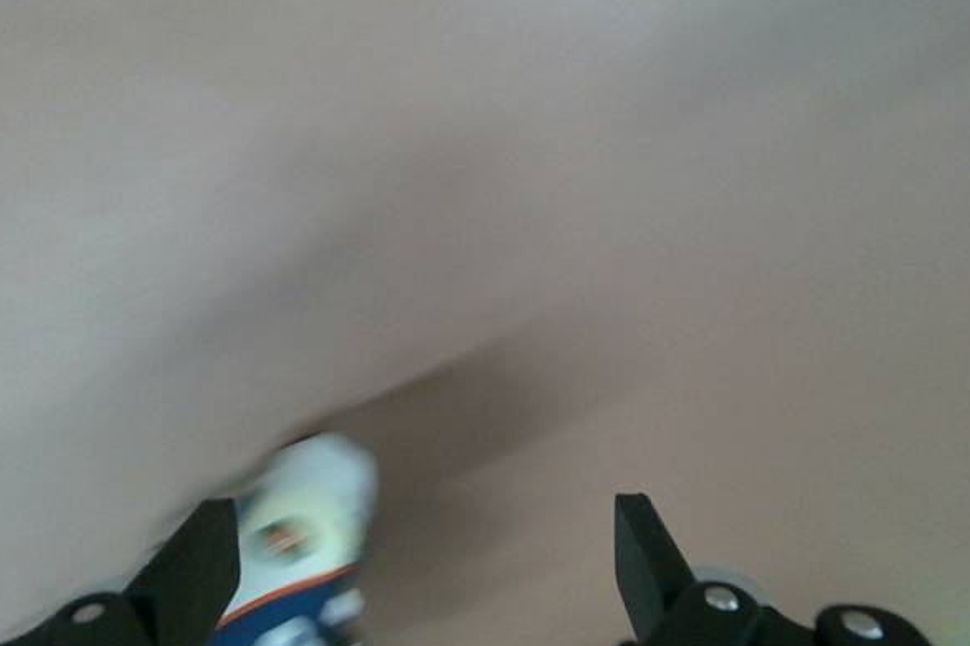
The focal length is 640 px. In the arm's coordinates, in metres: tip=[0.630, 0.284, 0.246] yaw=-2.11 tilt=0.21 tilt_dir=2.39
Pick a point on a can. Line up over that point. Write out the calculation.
Can: at (293, 570)
Where the gripper would land: (465, 247)
Offset right in the picture ≈ -0.084 m
Offset up in the picture ≈ -0.134 m
Picture right, in the arm's axes = (cos(yaw), sin(yaw)) = (cos(-2.11), sin(-2.11)) = (-0.513, -0.858)
Picture up, in the arm's axes = (-sin(yaw), cos(yaw)) = (0.858, -0.513)
Move = offset right · picture right + offset up · picture up = -0.084 · (-0.513, -0.858) + (-0.134) · (0.858, -0.513) = (-0.072, 0.141) m
New position = tip + move = (0.630, 0.284) + (-0.072, 0.141) = (0.558, 0.425) m
Length of the move = √((-0.072)² + 0.141²) = 0.158 m
Lined up already (within 0.02 m)? 0.158 ≥ 0.02, so no
